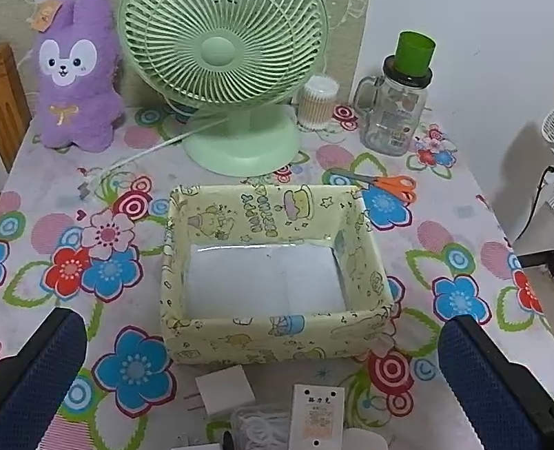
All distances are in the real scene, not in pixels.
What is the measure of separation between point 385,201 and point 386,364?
0.779 ft

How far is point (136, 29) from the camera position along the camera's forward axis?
380mm

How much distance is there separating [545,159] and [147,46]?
3.302 feet

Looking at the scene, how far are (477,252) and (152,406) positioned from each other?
0.44 m

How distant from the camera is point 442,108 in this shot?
30.31 inches

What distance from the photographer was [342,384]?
1.322ft

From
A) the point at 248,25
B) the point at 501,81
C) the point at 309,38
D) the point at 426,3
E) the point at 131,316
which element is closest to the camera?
the point at 248,25

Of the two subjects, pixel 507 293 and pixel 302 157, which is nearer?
pixel 507 293

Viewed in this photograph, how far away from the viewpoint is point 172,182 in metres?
0.56

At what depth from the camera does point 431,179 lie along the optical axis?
613 millimetres

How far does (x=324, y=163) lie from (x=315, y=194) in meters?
0.18

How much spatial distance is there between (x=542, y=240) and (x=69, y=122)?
4.937ft

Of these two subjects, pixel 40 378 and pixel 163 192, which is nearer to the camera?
pixel 40 378

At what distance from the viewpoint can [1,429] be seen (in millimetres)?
65

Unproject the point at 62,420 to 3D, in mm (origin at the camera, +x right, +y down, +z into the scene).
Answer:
(-205, 195, 343)

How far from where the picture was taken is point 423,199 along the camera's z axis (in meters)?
0.58

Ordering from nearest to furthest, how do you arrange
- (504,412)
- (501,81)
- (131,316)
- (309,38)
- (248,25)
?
(504,412), (248,25), (309,38), (131,316), (501,81)

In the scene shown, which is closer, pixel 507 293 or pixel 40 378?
pixel 40 378

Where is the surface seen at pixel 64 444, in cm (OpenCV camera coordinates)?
(-19.8, 21.4, 32.8)

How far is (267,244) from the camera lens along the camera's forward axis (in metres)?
0.49

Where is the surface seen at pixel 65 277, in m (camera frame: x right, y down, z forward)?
(-0.243, 0.065, 0.446)

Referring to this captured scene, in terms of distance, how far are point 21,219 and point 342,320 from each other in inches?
16.63

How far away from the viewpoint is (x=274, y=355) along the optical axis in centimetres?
38.6
